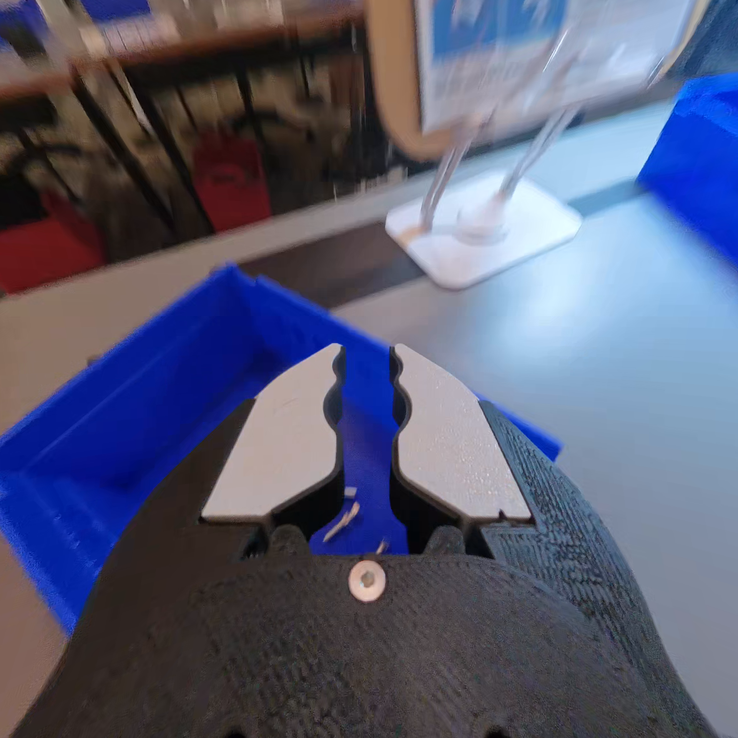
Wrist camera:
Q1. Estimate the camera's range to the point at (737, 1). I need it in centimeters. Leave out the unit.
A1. 203.8

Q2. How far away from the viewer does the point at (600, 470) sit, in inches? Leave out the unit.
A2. 10.4

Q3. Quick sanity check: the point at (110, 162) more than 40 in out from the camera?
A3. Yes.

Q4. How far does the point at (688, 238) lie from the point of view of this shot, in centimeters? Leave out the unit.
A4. 39.6

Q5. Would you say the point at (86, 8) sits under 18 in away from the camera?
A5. No.

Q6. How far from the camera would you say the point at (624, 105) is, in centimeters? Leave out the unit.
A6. 88.4

